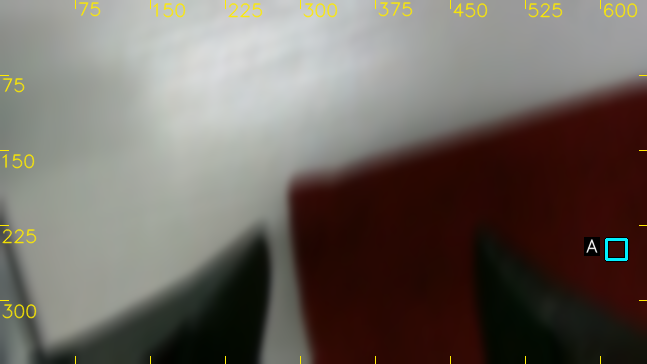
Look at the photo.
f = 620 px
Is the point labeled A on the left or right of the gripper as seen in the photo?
Right
